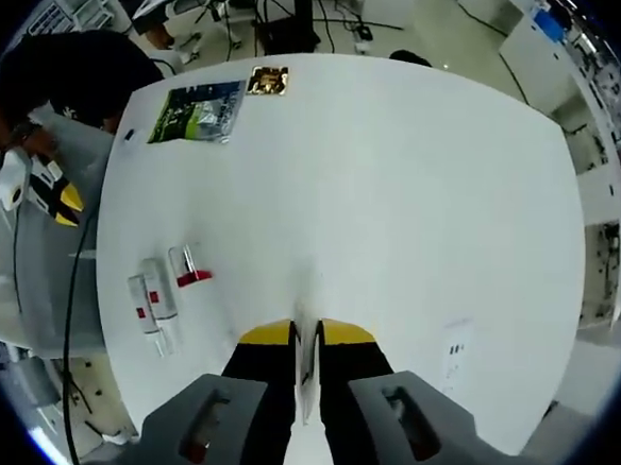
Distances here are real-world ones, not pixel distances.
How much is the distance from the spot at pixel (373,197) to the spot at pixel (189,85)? 363 millimetres.
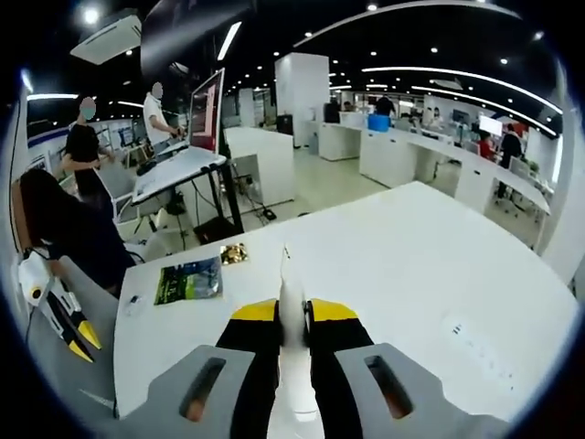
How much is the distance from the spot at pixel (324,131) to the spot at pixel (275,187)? 1970 millimetres.
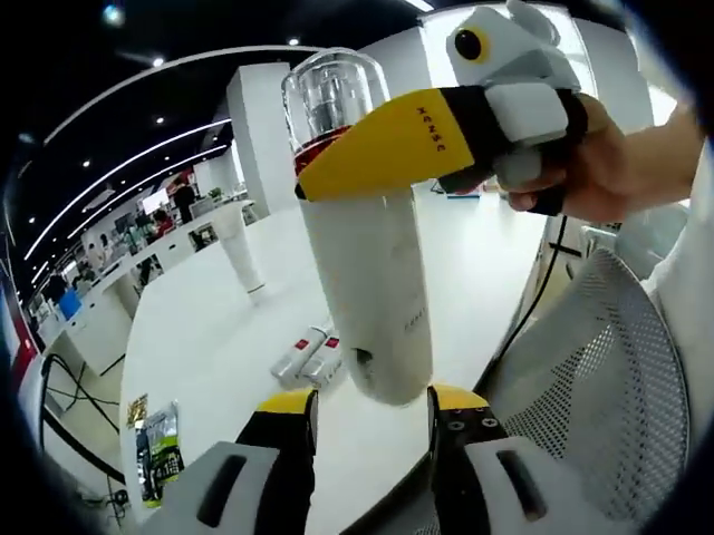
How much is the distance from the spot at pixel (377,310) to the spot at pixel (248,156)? 3037 millimetres.
